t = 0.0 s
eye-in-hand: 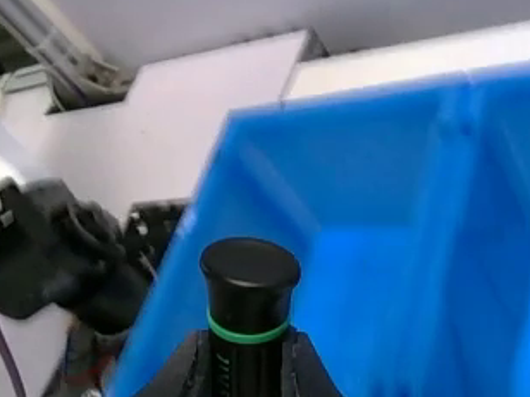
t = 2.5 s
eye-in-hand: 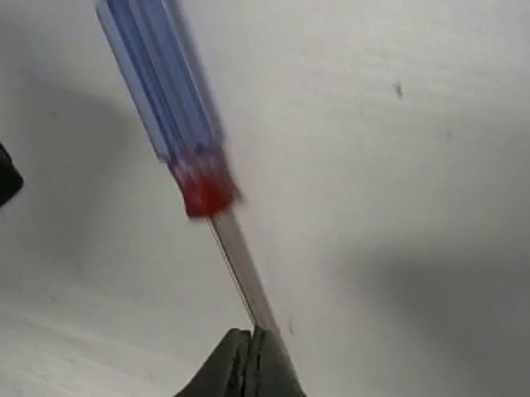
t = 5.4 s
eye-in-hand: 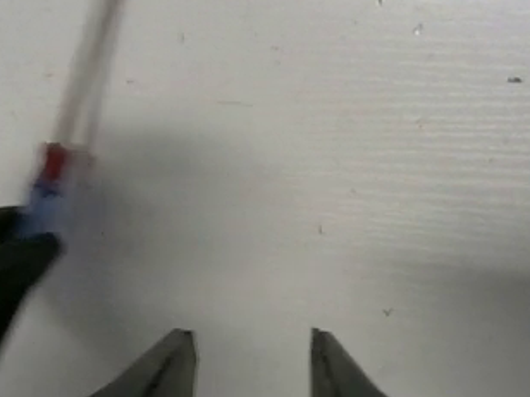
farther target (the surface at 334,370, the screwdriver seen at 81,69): screwdriver seen at 81,69
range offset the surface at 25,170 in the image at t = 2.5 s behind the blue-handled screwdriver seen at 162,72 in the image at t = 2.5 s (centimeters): 4.8
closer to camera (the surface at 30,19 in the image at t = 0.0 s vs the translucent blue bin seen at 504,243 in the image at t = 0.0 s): translucent blue bin seen at 504,243 in the image at t = 0.0 s
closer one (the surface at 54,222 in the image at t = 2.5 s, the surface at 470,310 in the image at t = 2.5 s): surface at 470,310 in the image at t = 2.5 s
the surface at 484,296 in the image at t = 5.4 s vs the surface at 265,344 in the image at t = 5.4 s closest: surface at 484,296 in the image at t = 5.4 s
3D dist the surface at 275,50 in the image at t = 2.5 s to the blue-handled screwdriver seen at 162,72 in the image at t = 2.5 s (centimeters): 3.4
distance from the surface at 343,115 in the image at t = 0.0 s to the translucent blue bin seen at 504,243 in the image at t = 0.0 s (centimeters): 11.0
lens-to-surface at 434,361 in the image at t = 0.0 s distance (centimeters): 26.2
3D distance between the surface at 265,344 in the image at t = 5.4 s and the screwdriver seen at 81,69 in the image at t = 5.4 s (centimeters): 14.5
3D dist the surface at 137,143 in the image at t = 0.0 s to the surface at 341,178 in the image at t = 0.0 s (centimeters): 32.4
